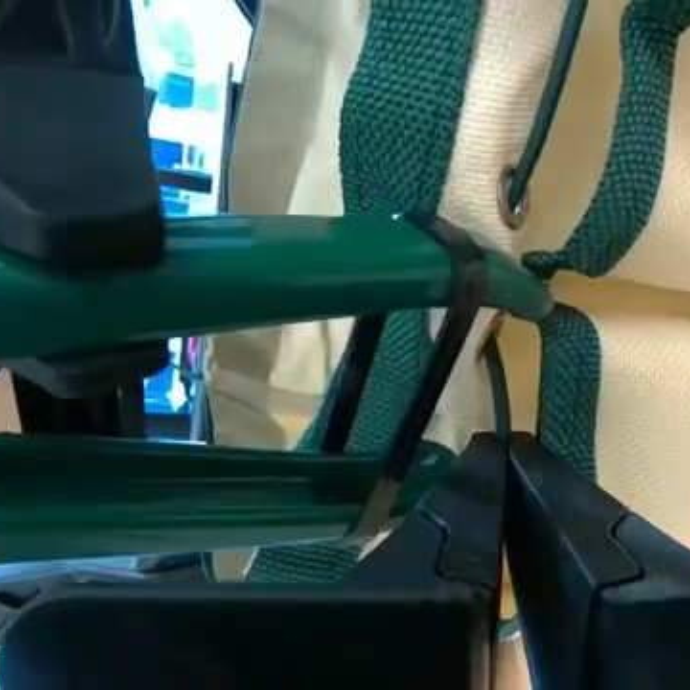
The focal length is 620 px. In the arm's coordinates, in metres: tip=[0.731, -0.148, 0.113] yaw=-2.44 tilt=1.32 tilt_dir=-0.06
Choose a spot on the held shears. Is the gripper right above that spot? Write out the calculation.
Held shears: pixel (206, 269)
Spot straight below the gripper: (498, 459)
Gap right in the picture ≈ 0.026 m, after correcting for the viewing angle (in raw pixels, the point is left of the landing spot)
Gap up in the picture ≈ 0.014 m
Picture right, in the arm's axes = (cos(yaw), sin(yaw)) = (cos(-2.44), sin(-2.44)) = (-0.764, -0.645)
Picture up, in the arm's axes = (-sin(yaw), cos(yaw)) = (0.645, -0.764)
Move = gap right × picture right + gap up × picture up = 0.026 × (-0.764, -0.645) + 0.014 × (0.645, -0.764) = (-0.011, -0.027) m
Target = tip + move = (0.731, -0.148) + (-0.011, -0.027) = (0.720, -0.175) m
Distance to move = √((-0.011)² + (-0.027)²) = 0.029 m
Lined up (within 0.02 m)? 0.029 ≥ 0.02, so no
